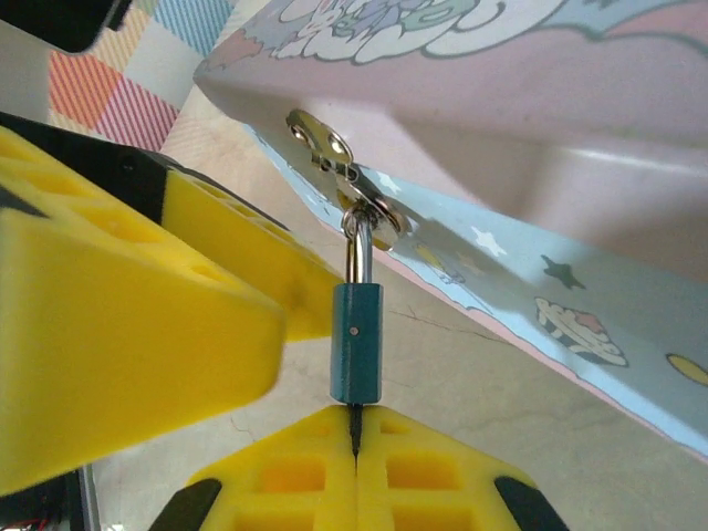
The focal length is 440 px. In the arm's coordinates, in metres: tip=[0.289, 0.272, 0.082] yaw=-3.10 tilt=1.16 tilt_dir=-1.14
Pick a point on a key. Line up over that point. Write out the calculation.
Key: at (354, 426)
Spot straight below the gripper: (505, 462)
Error right in the picture ≈ 0.010 m (as if seen from straight overhead; perspective puts the point's pixel left of the landing spot)
Error up in the picture ≈ -0.002 m
Picture right, in the arm's axes = (cos(yaw), sin(yaw)) = (cos(-3.10), sin(-3.10)) = (-0.999, -0.042)
Picture up, in the arm's axes = (-sin(yaw), cos(yaw)) = (0.042, -0.999)
Move = error right * picture right + error up * picture up = 0.010 * (-0.999, -0.042) + (-0.002) * (0.042, -0.999) = (-0.010, 0.002) m
New position = tip + move = (0.289, 0.272) + (-0.010, 0.002) = (0.279, 0.274) m
Distance to move = sqrt((-0.010)^2 + 0.002^2) = 0.010 m
Lined up already (within 0.02 m)? 0.010 < 0.02, so yes
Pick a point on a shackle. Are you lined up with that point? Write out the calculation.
Shackle: at (356, 247)
Spot straight below the gripper: (505, 462)
Error right in the picture ≈ 0.013 m (as if seen from straight overhead; perspective puts the point's pixel left of the landing spot)
Error up in the picture ≈ 0.034 m
Picture right, in the arm's axes = (cos(yaw), sin(yaw)) = (cos(-3.10), sin(-3.10)) = (-0.999, -0.042)
Picture up, in the arm's axes = (-sin(yaw), cos(yaw)) = (0.042, -0.999)
Move = error right * picture right + error up * picture up = 0.013 * (-0.999, -0.042) + 0.034 * (0.042, -0.999) = (-0.012, -0.035) m
New position = tip + move = (0.289, 0.272) + (-0.012, -0.035) = (0.277, 0.237) m
Distance to move = sqrt((-0.012)^2 + (-0.035)^2) = 0.037 m
Lined up (within 0.02 m)? 0.037 >= 0.02, so no
